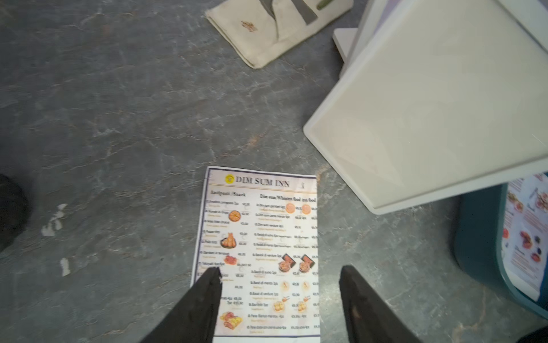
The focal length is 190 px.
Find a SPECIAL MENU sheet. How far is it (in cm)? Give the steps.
Location: (257, 229)
Endpoints: (195, 254), (317, 255)
Apparent size = √((317 − 195)² + (255 − 254)²) = 122 px
Actual size ≈ 16.7 cm
Depth = focal length × actual size ÷ apparent size = 190 × 16.7 ÷ 122 = 26.0 cm
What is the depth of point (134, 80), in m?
0.289
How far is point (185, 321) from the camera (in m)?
0.062
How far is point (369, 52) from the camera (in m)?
0.185
